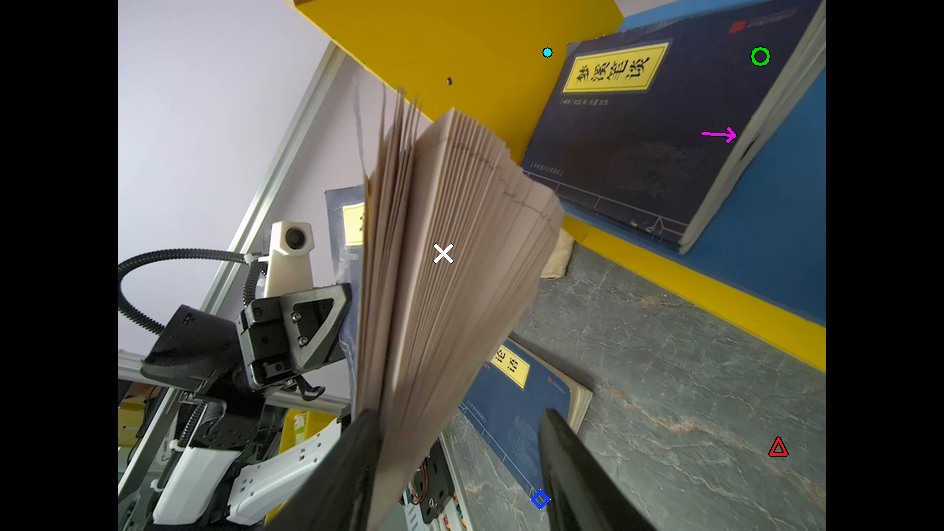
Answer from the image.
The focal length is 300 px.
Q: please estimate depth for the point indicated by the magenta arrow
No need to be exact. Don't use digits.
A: Seventeen centimetres.
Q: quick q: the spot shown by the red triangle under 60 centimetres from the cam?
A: Yes.
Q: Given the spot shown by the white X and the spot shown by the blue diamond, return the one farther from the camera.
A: The spot shown by the blue diamond.
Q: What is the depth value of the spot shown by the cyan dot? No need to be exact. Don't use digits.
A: Thirty centimetres.
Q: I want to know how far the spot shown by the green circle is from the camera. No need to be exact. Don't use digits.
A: Sixteen centimetres.
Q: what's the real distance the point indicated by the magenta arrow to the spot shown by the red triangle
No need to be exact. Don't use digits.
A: Twenty-two centimetres.
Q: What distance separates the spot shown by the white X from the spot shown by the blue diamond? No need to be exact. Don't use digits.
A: Thirty-five centimetres.
